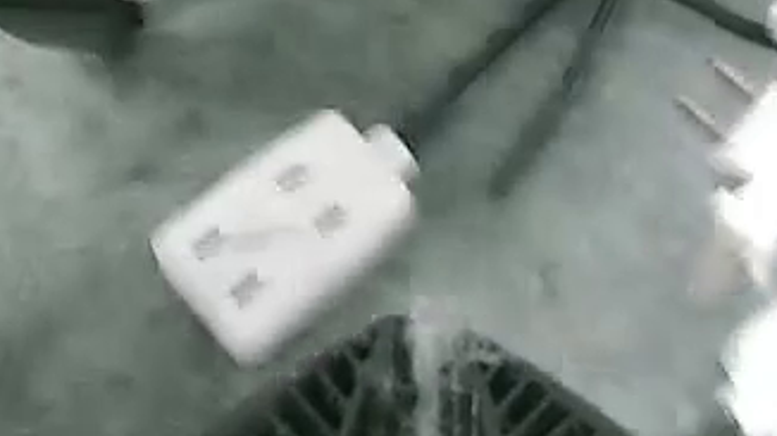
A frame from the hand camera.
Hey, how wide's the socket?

approximately 35 millimeters

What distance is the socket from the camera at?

approximately 236 millimeters

